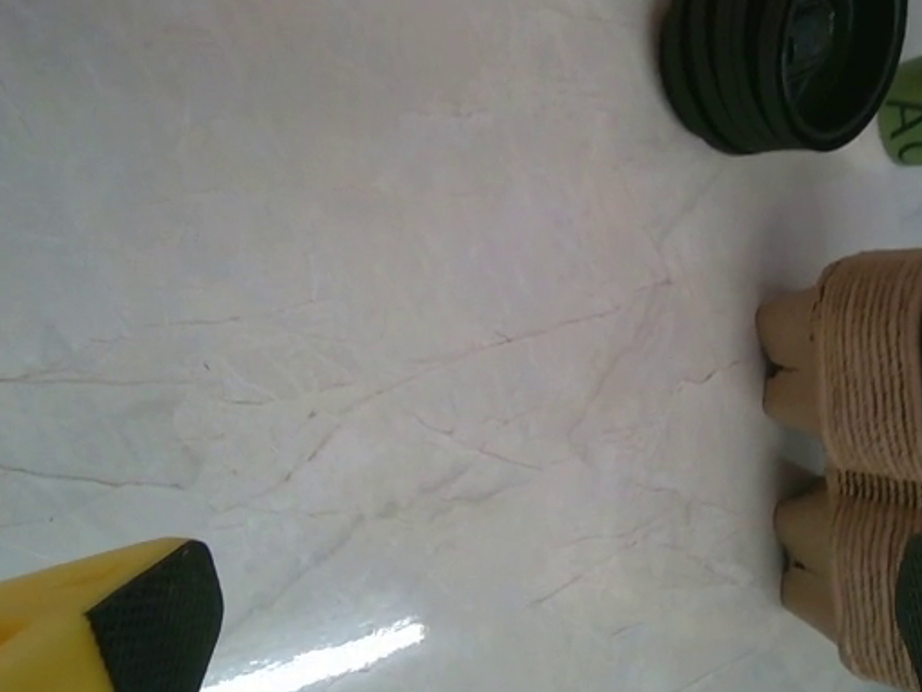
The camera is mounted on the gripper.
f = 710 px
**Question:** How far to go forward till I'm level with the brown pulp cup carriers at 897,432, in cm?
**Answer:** 18.0 cm

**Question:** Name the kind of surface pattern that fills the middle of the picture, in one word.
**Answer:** Marble

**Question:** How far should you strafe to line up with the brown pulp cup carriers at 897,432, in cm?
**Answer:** 14.8 cm right

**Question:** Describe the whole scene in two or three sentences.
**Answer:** A pale, glossy surface with thin reddish and grey veins fills most of the view, with a bright reflection near the bottom. Along the right side are a round black ridged object, part of a green item with dark lettering, and brown objects wrapped in rope-like cord. A yellow gripper finger with a black textured tip shows at the bottom left, and a bit of something dark shows at the lower right edge.

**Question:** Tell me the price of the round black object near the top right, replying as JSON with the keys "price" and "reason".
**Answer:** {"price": null, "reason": "The price can't be told from the photo."}

